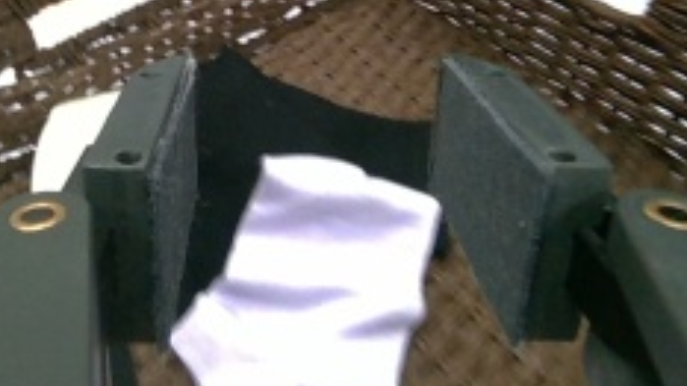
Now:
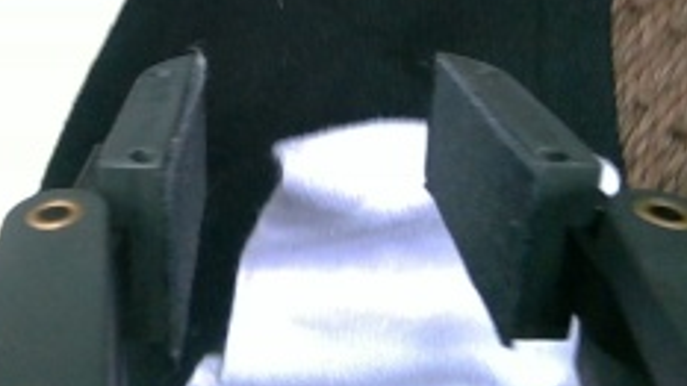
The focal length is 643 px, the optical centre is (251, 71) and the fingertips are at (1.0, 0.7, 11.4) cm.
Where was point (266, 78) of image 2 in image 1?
[258, 137]
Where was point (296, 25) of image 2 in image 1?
[276, 115]
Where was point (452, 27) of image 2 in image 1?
[363, 134]
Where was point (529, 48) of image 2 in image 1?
[402, 148]
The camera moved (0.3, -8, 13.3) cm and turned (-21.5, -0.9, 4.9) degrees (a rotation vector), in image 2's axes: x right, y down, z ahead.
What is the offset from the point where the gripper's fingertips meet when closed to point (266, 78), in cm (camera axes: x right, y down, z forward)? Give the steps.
Match in image 1: (258, 137)
Lens distortion: small
Corrected for the turn = (258, 137) rotated by (21.5, 0.9, -4.9) degrees = (264, -110)
Parallax in y = -110 - 78 = -188 px
Pixels from centre = -110 - 71 = -181 px
Depth = (focal length * move down - pixels from centre * move ahead) / parallax = (643 * (-8) - (-181) * 13.3) / (-188) = (-5144 - (-2407.3)) / (-188) = -2736.7 / (-188) = 14.6 cm
Right of the camera = (x - centre x) * depth / focal length = (266 - 251) * 14.6 / 643 = 0.3 cm
Down from the camera = (y - centre y) * depth / focal length = (78 - 71) * 14.6 / 643 = 0.2 cm
Offset = (right, down, depth) - fingertips = (0.3, 0.2, 14.6) - (1.0, 0.7, 11.4) = (-0.7, -0.5, 3.2) cm
Would closing now pinch that exact spot? no
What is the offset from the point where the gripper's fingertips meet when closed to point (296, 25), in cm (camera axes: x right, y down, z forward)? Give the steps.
Match in image 1: (276, 115)
Lens distortion: small
Corrected for the turn = (276, 115) rotated by (21.5, 0.9, -4.9) degrees = (281, -135)
Parallax in y = -135 - 25 = -160 px
Pixels from centre = -135 - 71 = -206 px
Depth = (focal length * move down - pixels from centre * move ahead) / parallax = (643 * (-8) - (-206) * 13.3) / (-160) = (-5144 - (-2739.8)) / (-160) = -2404.2 / (-160) = 15.0 cm
Right of the camera = (x - centre x) * depth / focal length = (296 - 251) * 15.0 / 643 = 1.0 cm
Down from the camera = (y - centre y) * depth / focal length = (25 - 71) * 15.0 / 643 = -1.1 cm
Offset = (right, down, depth) - fingertips = (1.0, -1.1, 15.0) - (1.0, 0.7, 11.4) = (0.0, -1.8, 3.6) cm
Would closing now pinch that exact spot? no
